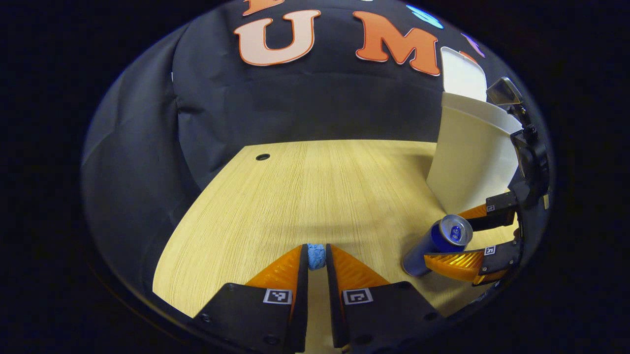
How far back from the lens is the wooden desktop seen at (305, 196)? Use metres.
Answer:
0.353
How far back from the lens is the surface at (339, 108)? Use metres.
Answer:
0.514
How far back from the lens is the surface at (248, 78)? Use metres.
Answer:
0.417
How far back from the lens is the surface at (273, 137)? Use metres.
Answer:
0.604
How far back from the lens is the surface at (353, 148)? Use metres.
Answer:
0.541
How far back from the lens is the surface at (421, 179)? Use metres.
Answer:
0.374
